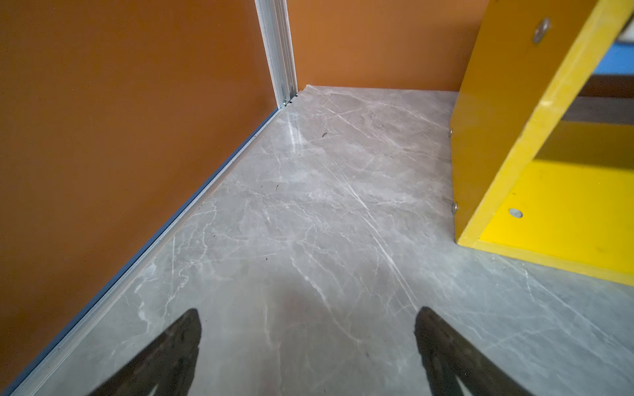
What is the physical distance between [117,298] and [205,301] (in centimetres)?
8.7

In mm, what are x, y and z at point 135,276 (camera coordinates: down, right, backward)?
(74, -166, -213)

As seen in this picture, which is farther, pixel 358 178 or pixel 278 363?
pixel 358 178

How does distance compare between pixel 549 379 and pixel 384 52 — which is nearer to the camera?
pixel 549 379

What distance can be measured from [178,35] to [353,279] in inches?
12.55

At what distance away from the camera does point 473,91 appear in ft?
0.730

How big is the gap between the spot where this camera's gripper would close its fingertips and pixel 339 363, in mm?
79

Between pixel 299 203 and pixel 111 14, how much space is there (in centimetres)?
24.4

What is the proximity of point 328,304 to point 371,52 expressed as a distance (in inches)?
16.06

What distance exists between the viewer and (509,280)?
0.553 ft

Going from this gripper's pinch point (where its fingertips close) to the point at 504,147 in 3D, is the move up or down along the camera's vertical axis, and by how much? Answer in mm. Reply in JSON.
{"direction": "up", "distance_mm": 78}

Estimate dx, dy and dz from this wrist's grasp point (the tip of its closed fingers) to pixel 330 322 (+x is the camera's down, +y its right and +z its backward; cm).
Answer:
(3.8, 1.6, -7.0)

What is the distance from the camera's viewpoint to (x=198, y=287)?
196 millimetres

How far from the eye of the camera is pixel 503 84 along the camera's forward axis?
15.4cm

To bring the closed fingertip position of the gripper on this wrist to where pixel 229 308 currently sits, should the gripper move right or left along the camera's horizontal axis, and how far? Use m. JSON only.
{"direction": "left", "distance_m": 0.063}

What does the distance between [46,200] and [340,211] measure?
0.266 m

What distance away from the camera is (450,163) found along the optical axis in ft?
0.854

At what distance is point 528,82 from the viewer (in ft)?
0.402

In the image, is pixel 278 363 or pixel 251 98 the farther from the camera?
pixel 251 98

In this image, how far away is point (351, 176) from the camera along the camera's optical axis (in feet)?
0.879

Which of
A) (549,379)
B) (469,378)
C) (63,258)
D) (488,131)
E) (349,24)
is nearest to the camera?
(469,378)

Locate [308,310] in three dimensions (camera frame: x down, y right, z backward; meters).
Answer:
(0.084, 0.000, -0.172)

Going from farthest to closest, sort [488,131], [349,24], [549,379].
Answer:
1. [349,24]
2. [488,131]
3. [549,379]

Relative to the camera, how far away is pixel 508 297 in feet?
0.527

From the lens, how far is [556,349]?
0.454 ft

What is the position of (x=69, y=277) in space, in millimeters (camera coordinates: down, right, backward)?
(77, -237, -220)

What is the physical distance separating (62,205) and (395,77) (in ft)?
1.601
